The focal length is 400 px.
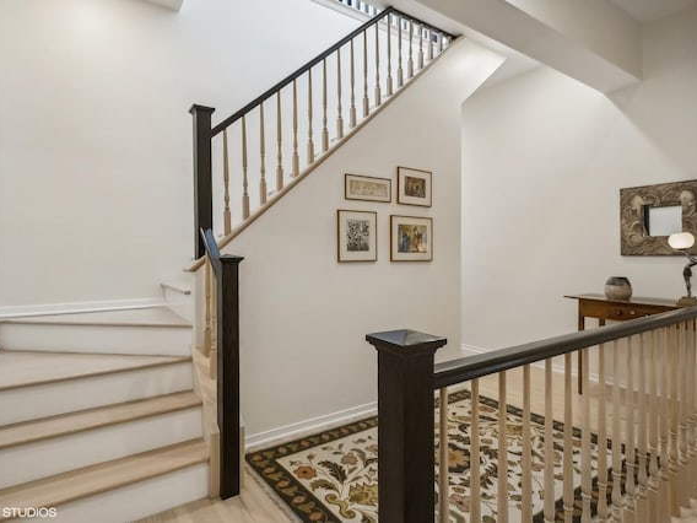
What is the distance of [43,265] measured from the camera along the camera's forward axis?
10.1 feet

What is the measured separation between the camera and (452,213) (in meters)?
3.78

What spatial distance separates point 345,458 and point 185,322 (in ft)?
4.65

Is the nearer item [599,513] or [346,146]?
[599,513]

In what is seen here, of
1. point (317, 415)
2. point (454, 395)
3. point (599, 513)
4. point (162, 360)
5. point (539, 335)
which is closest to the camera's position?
point (599, 513)

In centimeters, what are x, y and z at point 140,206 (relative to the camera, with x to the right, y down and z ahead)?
(-180, -47, 343)

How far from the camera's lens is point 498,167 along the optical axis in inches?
183

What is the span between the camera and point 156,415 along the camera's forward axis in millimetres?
2188

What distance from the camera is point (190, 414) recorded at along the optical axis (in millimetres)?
2299

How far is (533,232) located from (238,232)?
10.6 ft

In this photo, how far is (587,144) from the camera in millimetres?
3863

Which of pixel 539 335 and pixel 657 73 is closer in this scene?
pixel 657 73

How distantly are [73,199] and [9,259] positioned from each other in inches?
24.4

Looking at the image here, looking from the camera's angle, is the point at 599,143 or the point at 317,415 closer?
the point at 317,415

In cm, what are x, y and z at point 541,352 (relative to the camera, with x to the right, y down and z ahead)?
(59, 28, 120)

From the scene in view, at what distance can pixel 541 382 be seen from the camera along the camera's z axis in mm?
3890

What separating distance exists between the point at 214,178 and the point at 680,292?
13.5ft

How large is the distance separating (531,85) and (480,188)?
1217 mm

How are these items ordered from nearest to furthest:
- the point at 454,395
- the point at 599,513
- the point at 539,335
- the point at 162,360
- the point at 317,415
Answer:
the point at 599,513
the point at 162,360
the point at 317,415
the point at 454,395
the point at 539,335

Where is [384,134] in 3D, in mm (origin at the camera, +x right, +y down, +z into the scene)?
(298, -1044, 3254)

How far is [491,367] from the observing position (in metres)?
1.07

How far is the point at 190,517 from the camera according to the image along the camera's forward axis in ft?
6.35

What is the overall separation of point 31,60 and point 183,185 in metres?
1.37
